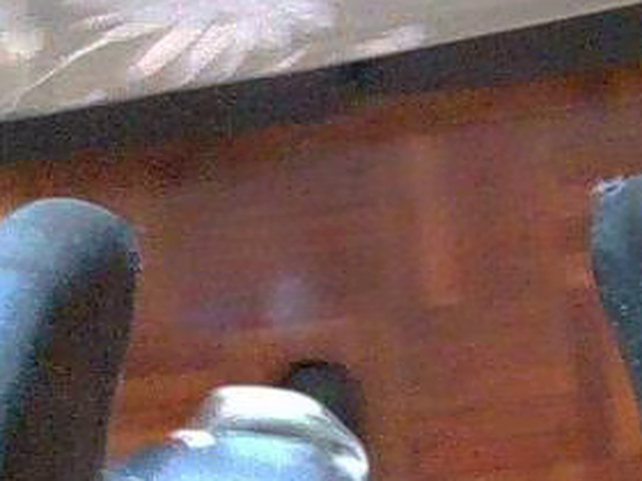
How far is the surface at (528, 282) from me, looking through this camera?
The surface at (528, 282) sits about 69.1 cm away.
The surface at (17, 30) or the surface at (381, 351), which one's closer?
Going with the surface at (17, 30).
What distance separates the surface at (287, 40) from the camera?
I'd estimate 39.3 cm.
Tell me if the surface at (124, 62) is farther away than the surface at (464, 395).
No.
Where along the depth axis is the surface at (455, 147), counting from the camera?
68.2 cm or so.
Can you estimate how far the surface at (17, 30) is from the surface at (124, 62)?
About 5.0 cm, straight-line.
